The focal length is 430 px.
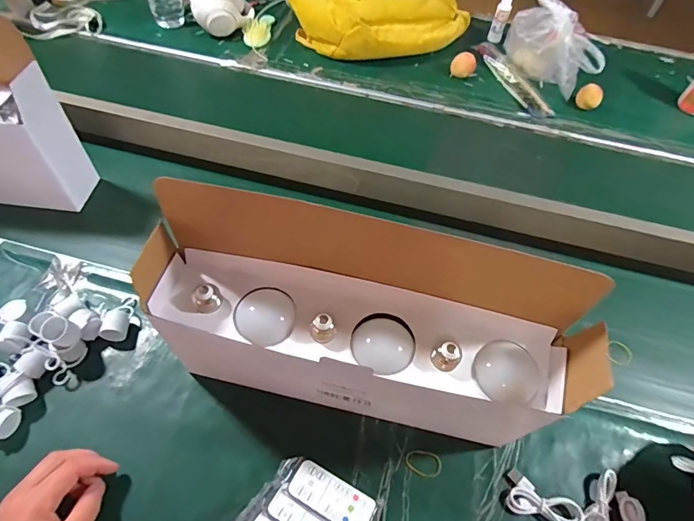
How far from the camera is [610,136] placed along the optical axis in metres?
0.822

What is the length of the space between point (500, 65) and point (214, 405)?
2.883 feet

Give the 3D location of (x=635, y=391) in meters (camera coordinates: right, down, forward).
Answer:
(0.430, 0.195, 0.639)

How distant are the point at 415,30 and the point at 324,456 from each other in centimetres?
81.0

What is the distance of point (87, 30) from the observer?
896 mm

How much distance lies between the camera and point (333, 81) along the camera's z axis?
2.813 feet

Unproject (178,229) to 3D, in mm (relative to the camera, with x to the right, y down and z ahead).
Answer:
(-158, -29, 401)

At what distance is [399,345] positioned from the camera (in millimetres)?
401

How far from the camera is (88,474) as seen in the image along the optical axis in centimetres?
40.7

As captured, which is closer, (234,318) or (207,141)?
(234,318)

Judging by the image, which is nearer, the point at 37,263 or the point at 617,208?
the point at 37,263

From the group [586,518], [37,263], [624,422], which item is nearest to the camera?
[586,518]

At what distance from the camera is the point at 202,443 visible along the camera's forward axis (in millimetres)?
457

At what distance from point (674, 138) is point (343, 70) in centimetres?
67.0

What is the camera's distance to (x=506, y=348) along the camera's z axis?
0.388m

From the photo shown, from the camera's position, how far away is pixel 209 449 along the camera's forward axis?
454 mm

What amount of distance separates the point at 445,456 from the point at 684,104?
35.37 inches

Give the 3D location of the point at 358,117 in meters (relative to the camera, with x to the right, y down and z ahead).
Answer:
(0.022, -0.290, 0.869)

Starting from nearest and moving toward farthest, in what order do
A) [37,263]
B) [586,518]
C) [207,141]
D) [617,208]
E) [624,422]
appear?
[586,518] → [624,422] → [37,263] → [207,141] → [617,208]

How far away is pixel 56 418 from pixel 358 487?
0.336 meters

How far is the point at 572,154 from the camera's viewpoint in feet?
2.627

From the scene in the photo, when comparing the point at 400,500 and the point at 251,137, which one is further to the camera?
the point at 251,137

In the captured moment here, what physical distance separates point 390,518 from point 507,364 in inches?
7.80
